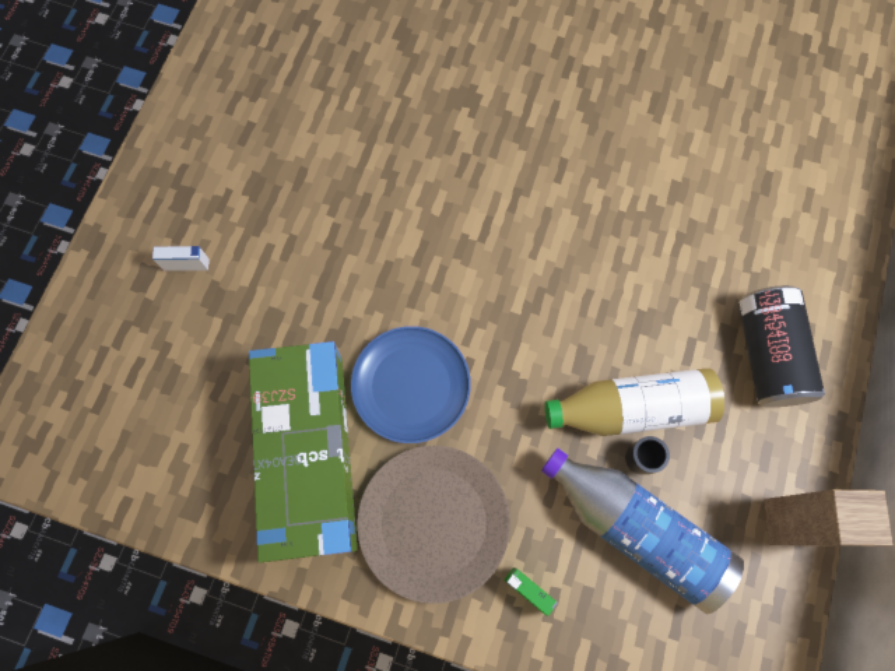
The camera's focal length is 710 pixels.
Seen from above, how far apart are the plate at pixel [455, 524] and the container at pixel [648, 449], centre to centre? 23.4 cm.
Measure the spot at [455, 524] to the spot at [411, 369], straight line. 17.4 cm.
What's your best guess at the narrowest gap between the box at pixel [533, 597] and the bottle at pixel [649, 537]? 7.7 cm.
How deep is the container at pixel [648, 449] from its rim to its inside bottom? 3.6 cm.
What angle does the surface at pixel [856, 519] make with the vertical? 90°.
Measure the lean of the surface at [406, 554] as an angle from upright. 90°.
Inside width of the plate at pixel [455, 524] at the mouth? 15.6 cm.
